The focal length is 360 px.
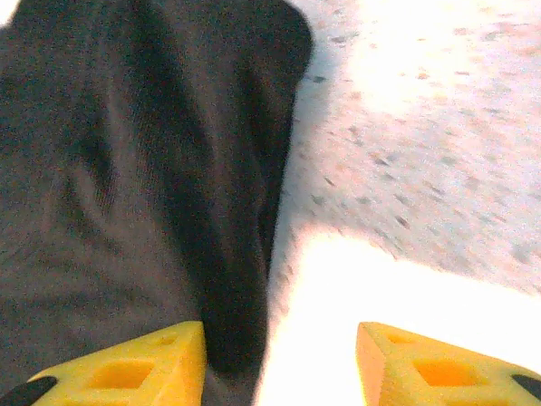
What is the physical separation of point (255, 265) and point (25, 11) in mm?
115

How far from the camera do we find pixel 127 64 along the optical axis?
0.358 feet

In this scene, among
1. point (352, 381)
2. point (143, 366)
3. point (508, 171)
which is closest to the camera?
point (143, 366)

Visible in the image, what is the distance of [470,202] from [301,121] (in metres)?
0.06

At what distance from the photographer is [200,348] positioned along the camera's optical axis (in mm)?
88

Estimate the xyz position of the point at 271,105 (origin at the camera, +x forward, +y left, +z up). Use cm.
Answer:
(11.0, 0.0, 3.0)

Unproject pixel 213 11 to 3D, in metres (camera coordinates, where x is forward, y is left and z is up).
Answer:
(0.108, 0.017, 0.058)

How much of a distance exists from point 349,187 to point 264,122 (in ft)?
0.11

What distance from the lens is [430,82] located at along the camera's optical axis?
0.10 m

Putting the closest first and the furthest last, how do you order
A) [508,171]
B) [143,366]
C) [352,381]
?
[143,366]
[508,171]
[352,381]

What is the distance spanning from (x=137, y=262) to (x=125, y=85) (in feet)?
0.18

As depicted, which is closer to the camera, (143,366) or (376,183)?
(143,366)

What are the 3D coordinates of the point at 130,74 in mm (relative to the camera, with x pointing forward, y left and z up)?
(109, 43, 39)

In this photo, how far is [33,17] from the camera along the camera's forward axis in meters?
0.12

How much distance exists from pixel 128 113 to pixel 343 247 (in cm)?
8.0

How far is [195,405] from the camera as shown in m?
0.08

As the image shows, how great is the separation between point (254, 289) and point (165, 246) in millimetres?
31

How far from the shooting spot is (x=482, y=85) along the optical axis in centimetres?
9.9

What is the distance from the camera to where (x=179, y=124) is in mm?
110

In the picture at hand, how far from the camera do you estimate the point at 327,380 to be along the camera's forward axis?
0.13m

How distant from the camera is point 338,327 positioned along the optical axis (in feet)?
0.41

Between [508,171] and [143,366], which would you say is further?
[508,171]

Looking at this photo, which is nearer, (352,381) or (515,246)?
(515,246)
